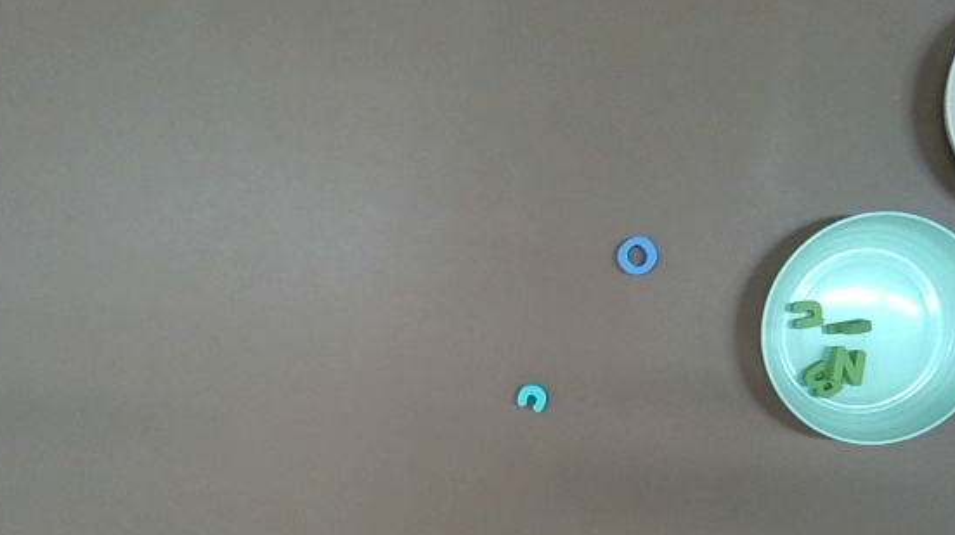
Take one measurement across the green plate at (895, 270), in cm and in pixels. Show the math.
Physical size ≈ 19.7 cm
Edges: (878, 213), (878, 444)
Size in the image = 444 - 213 = 231 px
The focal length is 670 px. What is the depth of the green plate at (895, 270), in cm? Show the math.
Distance from the camera = focal length · physical size / size in the image = 670 · 19.7 / 231 = 57.1 cm
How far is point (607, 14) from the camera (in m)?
0.569
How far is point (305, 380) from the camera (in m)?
0.607
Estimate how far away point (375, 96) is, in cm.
58.0
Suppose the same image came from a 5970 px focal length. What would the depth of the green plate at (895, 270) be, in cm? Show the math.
Distance from the camera = focal length · physical size / size in the image = 5970 · 19.7 / 231 = 509.1 cm
